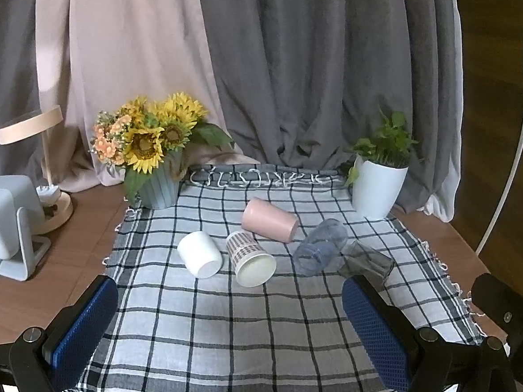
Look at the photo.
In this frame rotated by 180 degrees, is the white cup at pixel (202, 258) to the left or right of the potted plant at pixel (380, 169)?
right

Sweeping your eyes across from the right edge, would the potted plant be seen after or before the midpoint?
before

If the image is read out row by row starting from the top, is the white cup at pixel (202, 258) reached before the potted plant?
no

